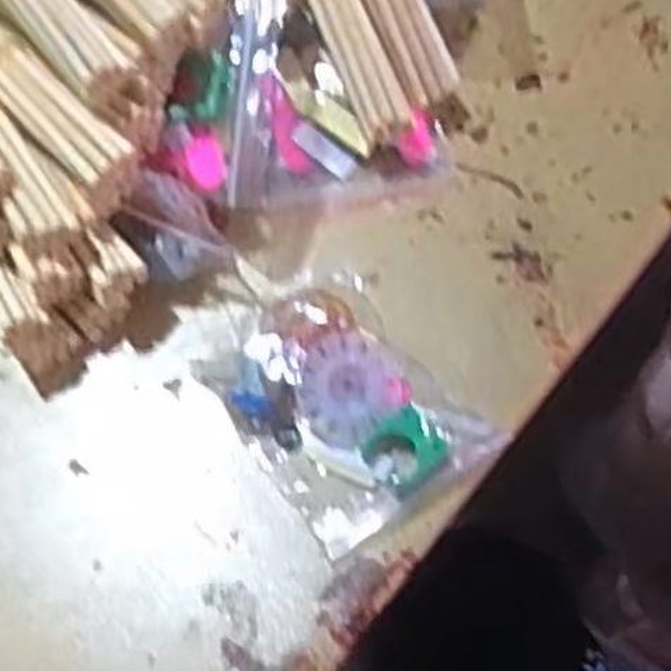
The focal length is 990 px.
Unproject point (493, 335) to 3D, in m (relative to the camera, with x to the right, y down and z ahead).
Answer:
(0.061, 0.001, 0.385)

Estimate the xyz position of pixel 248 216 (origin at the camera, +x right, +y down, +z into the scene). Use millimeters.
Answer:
(-36, -48, 410)

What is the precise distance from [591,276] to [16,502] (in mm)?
238

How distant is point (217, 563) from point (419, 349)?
112mm

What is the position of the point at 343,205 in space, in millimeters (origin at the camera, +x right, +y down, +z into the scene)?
(3, -52, 411)

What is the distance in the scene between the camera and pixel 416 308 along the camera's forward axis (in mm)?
394

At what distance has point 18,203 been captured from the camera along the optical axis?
1.169 feet

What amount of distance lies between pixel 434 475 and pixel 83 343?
0.15m

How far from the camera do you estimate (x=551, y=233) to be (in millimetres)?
403

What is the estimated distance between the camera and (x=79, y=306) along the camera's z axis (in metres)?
0.38

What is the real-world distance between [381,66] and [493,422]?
0.477 feet

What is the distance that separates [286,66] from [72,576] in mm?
221

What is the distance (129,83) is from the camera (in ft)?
1.19

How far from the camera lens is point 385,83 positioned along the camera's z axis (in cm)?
39.5

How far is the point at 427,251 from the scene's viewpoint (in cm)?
40.3

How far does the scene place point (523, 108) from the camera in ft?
1.40

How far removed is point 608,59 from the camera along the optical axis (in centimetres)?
43.2

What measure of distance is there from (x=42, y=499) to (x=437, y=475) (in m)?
0.15
